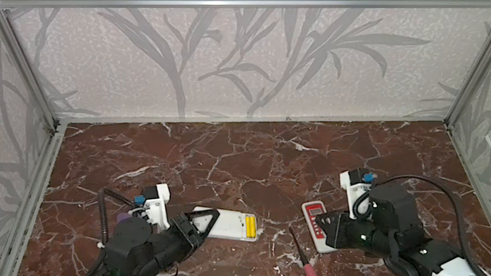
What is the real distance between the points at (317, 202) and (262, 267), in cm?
22.6
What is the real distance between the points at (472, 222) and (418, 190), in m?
0.143
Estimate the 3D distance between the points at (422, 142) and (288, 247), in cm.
52.8
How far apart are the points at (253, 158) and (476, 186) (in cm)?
62.1
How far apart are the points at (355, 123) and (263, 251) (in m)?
0.516
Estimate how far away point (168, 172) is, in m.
1.134
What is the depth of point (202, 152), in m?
1.179
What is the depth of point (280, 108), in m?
1.263
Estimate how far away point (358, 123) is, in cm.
125.6
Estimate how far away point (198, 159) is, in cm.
116.3
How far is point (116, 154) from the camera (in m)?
1.177
